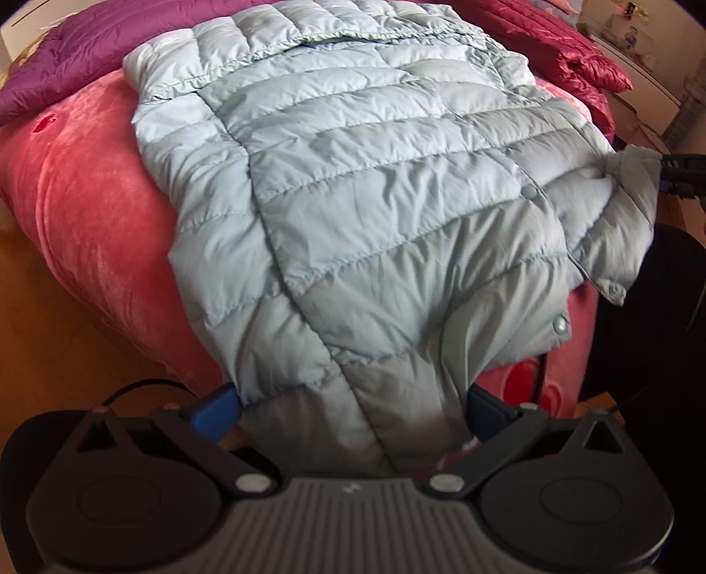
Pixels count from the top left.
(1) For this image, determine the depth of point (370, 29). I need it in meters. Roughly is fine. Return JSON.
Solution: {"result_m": 0.24}
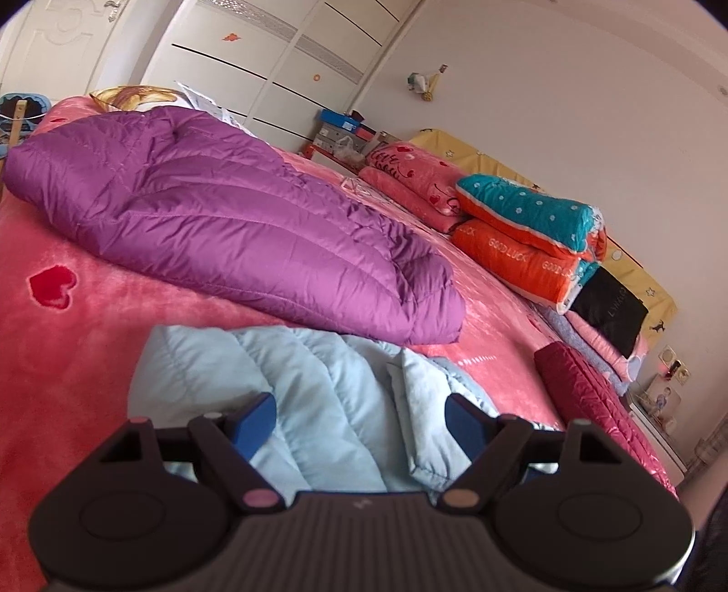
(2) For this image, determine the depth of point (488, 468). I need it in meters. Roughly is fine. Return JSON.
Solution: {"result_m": 0.07}
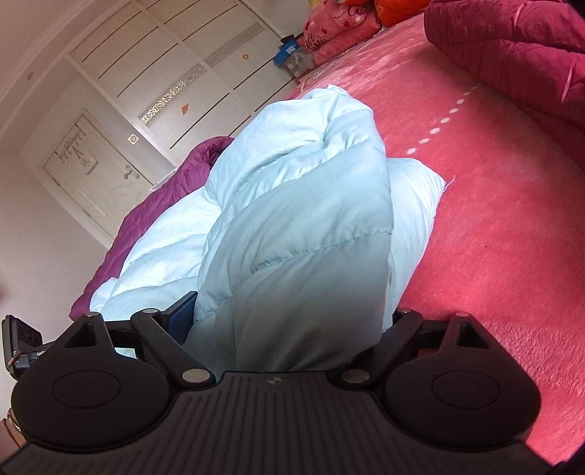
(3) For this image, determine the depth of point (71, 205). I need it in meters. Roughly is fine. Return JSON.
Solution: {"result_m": 2.29}
